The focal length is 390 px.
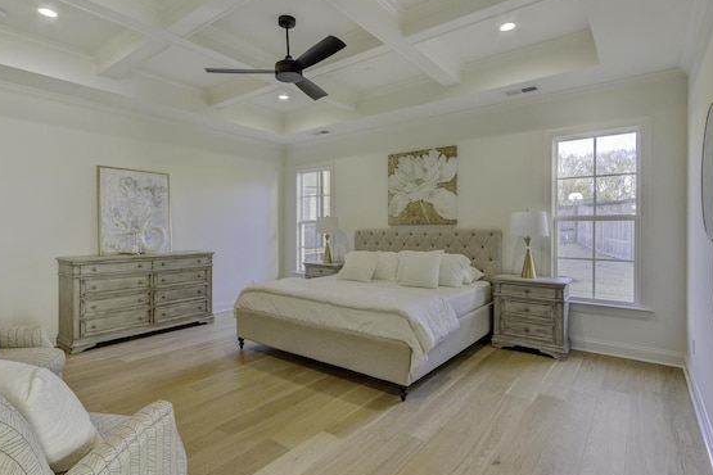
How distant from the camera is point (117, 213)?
468cm

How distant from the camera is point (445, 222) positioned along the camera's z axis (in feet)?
17.0

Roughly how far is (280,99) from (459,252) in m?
3.18

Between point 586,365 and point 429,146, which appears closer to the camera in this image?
point 586,365

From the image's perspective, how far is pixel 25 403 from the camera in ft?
3.58

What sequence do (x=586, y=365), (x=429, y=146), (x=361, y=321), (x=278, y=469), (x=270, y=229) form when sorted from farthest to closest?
(x=270, y=229) > (x=429, y=146) > (x=586, y=365) > (x=361, y=321) > (x=278, y=469)

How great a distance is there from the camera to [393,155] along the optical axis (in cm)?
558

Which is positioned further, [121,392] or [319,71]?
[319,71]

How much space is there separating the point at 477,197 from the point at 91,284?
15.0ft

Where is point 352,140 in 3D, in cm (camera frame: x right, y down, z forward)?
(-7, -151, 605)

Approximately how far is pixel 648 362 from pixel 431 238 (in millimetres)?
2532

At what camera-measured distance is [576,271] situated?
4380 mm

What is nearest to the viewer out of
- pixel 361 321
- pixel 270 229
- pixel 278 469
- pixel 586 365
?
pixel 278 469

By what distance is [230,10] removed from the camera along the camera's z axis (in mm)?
2804

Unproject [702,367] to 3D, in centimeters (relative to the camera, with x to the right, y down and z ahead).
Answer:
(239, 90, 284)

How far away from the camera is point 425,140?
17.5 ft

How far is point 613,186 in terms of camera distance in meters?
4.14

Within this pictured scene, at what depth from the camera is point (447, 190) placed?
515cm

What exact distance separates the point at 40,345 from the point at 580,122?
5.28 m

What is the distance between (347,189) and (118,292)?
135 inches

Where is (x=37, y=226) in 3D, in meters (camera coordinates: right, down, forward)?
(-3.48, -0.12, 4.08)

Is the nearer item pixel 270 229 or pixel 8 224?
pixel 8 224

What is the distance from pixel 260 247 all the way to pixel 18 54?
3.92 meters
